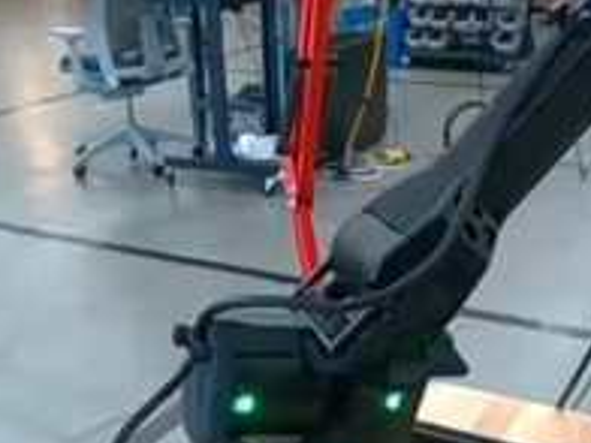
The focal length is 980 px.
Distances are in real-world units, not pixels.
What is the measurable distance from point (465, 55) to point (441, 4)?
358 millimetres

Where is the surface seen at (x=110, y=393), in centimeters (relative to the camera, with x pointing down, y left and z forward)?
(49.1, 52.9, 273.4)

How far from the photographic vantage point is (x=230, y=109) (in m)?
4.75

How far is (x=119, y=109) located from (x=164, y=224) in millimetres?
1856

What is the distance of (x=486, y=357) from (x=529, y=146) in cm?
250.4

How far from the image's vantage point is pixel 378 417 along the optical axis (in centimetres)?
52.6

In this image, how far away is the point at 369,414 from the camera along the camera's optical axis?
1.722 feet

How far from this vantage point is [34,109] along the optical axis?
5942mm

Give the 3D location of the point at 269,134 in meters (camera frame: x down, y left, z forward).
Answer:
(-0.406, 0.128, 4.806)

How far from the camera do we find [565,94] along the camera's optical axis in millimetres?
521

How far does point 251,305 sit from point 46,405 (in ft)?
7.52

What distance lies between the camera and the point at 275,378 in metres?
0.51

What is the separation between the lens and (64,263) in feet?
12.15

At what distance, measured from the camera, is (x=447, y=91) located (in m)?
5.98

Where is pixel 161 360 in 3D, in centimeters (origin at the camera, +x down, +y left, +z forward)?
(42.1, 40.6, 291.5)

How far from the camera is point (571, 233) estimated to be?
153.68 inches

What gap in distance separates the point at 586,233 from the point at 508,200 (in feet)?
11.57

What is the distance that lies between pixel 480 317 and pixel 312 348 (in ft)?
9.10
